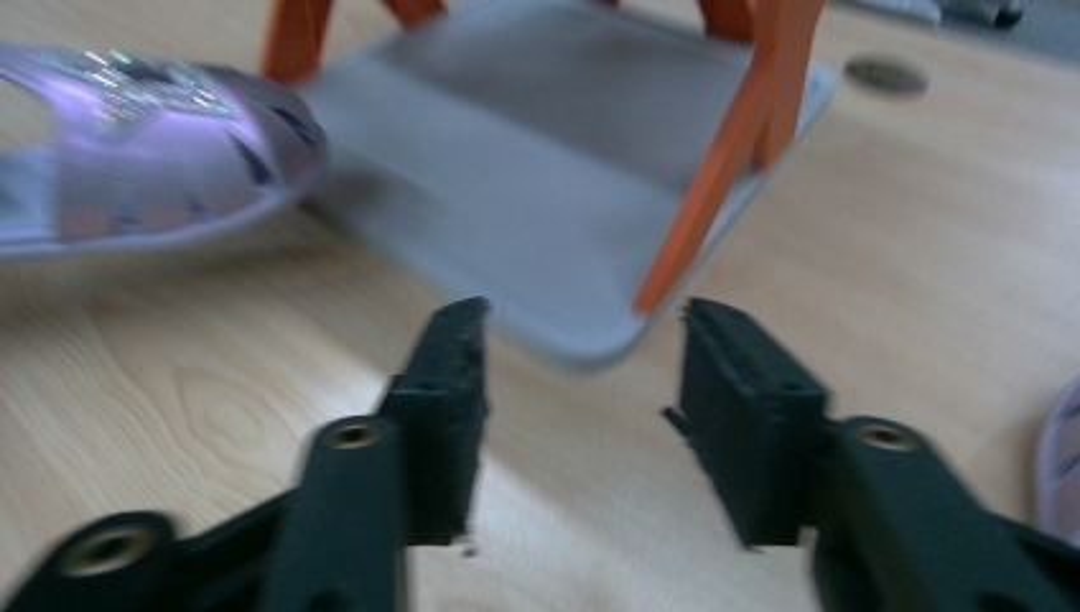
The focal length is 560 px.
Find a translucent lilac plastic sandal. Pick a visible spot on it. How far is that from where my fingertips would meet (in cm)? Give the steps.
Where the fingertips would meet: at (582, 337), depth ≈ 11.2 cm
Translucent lilac plastic sandal: at (184, 151), depth ≈ 17.3 cm
Ahead = object depth - fingertip depth = 17.3 - 11.2 = 6.1 cm
Right of the fingertips ≈ -12.1 cm
Down from the fingertips ≈ -5.5 cm
Total distance = sqrt(ahead^2 + right^2 + down^2) = sqrt(6.1^2 + (-12.1)^2 + (-5.5)^2) = 14.6 cm
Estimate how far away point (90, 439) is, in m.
0.181
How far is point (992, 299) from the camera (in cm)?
22.4
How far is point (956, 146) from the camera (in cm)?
29.4
